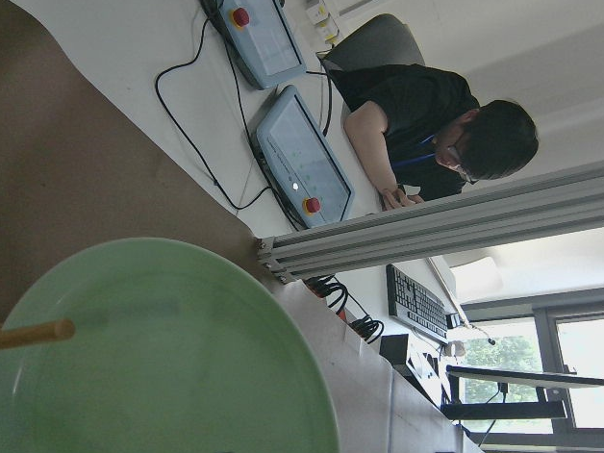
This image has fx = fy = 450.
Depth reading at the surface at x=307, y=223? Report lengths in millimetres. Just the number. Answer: 870
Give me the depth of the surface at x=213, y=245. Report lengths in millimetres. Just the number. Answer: 493
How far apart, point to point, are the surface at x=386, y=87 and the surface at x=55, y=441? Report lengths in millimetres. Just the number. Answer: 1161
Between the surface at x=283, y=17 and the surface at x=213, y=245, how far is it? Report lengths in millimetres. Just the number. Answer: 668
